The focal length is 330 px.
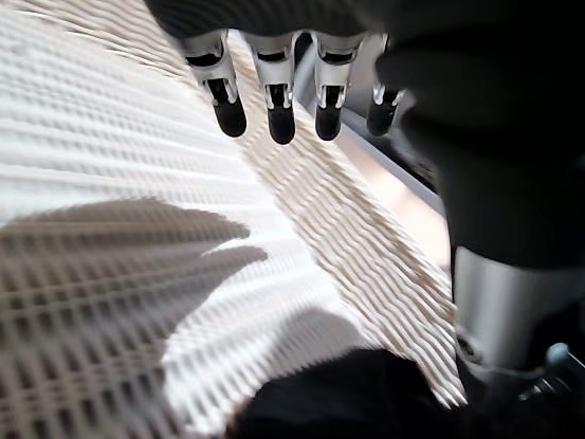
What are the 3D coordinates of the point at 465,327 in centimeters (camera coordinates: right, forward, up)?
(3.8, 7.3, -2.4)

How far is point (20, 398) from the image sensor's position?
7.5 centimetres

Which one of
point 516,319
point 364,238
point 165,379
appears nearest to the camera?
point 516,319

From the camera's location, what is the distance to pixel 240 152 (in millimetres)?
272

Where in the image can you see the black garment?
(365, 407)

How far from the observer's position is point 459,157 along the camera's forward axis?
2.15 inches

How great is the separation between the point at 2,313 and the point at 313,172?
0.663 ft

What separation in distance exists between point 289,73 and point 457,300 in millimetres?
103

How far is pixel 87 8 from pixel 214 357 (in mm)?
222

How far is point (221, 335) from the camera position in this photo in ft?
0.431

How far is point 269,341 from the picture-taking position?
0.151m

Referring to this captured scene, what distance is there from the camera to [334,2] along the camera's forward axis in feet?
0.210

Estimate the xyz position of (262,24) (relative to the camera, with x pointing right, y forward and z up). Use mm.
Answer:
(-6, 72, 42)

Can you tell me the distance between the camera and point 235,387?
0.394 ft

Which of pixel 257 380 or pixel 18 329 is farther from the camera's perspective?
pixel 257 380

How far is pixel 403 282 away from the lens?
0.750 ft

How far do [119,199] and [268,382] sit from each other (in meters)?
0.098

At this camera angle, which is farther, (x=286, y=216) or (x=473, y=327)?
(x=286, y=216)
